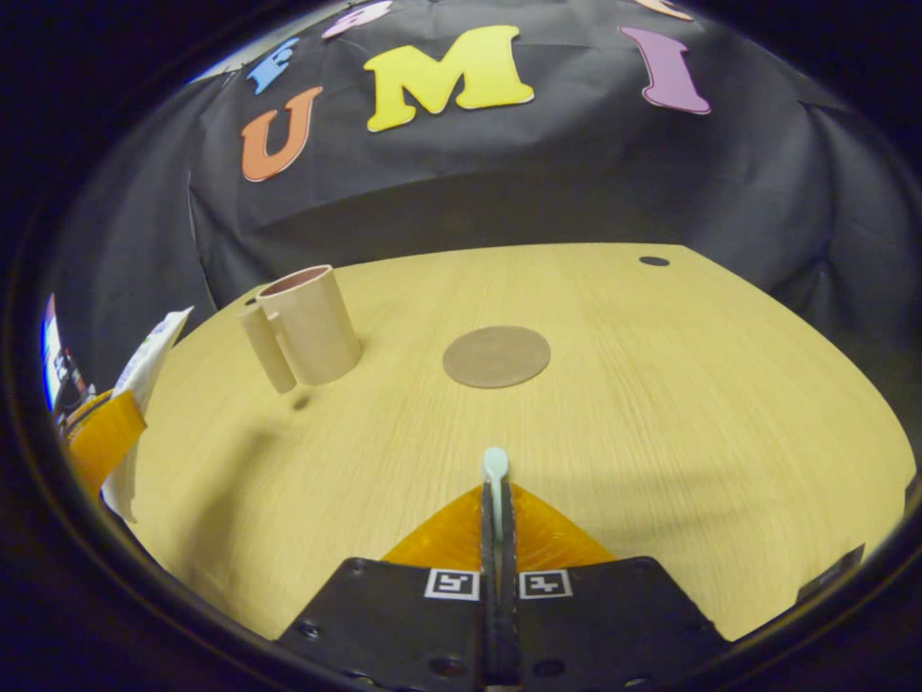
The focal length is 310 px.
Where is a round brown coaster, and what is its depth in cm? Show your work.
Position in the image: (497, 357)
Edge pixels: (443, 357), (550, 357)
Apparent size = 550 - 443 = 107 px
Actual size: about 9.0 cm
Distance = focal length * actual size / apparent size = 310 * 9.0 / 107 = 26.1 cm
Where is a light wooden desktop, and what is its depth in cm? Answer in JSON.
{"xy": [670, 404], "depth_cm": 18.5}
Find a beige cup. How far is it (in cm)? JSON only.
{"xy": [310, 325], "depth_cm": 21.0}
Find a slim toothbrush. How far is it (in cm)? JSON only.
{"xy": [495, 466], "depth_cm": 15.0}
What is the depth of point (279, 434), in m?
0.19
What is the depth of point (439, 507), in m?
0.14
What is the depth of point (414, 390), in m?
0.23
